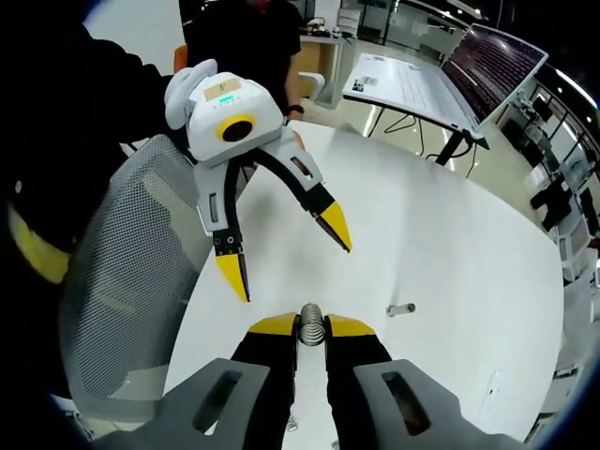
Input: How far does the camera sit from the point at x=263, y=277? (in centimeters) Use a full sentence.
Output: Measured from the camera, the point at x=263, y=277 is 25.9cm away.
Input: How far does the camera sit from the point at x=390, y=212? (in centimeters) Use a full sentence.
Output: Measured from the camera, the point at x=390, y=212 is 31.3cm away.
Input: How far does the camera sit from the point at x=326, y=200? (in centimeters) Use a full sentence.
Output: Measured from the camera, the point at x=326, y=200 is 17.3cm away.
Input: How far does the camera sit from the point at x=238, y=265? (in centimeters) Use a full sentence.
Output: Measured from the camera, the point at x=238, y=265 is 16.0cm away.
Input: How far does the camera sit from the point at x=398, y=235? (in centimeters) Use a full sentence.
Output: Measured from the camera, the point at x=398, y=235 is 29.4cm away.
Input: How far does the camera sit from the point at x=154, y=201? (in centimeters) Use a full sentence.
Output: Measured from the camera, the point at x=154, y=201 is 19.7cm away.
